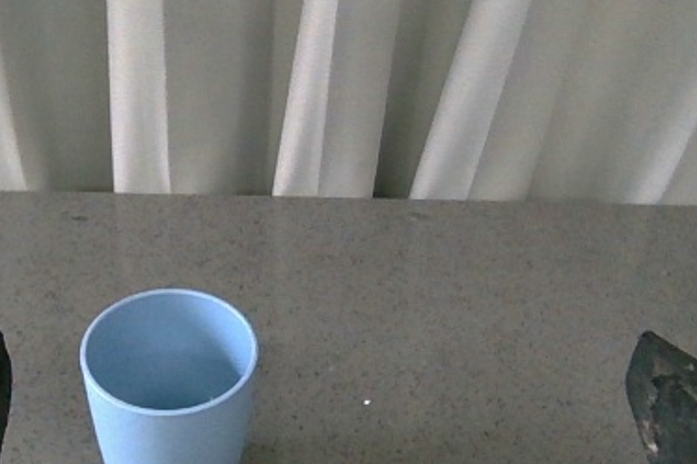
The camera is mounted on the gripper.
**Along the direction of approach, how far does the blue cup lie ahead of the tips?
Options: 34.7cm | 21.1cm**
21.1cm

**For alignment with the blue cup, would you move the gripper left or right?
Options: left | right**
left

